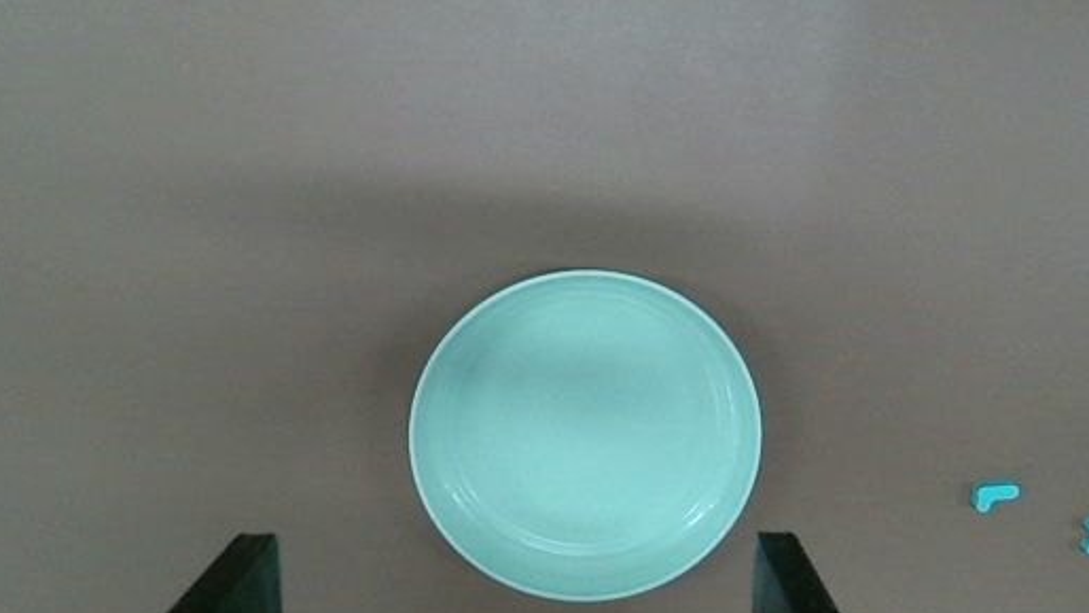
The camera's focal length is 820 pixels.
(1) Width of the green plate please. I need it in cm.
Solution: The green plate measures 19.6 centimetres across.
